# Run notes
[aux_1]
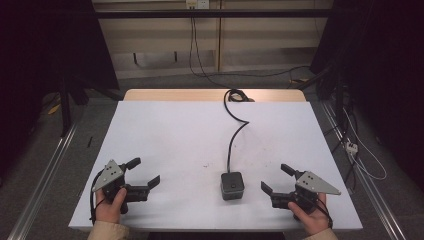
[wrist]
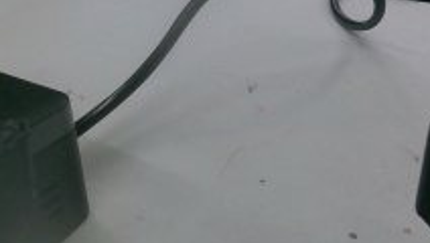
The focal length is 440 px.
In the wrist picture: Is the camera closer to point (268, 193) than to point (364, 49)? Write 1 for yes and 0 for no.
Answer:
1
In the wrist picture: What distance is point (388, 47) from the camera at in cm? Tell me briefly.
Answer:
The camera is separated from point (388, 47) by 32.1 cm.
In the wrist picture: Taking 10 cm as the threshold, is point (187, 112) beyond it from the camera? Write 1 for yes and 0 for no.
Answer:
1
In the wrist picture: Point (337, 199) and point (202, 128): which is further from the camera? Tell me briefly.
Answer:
Comparing how far point (337, 199) and point (202, 128) are from the camera, the farther is point (202, 128).
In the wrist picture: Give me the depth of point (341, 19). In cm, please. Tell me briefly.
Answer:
Looking through the camera, point (341, 19) is about 35.8 cm away.
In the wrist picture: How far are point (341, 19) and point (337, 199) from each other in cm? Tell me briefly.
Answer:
The real-world distance between point (341, 19) and point (337, 199) is approximately 20.6 cm.
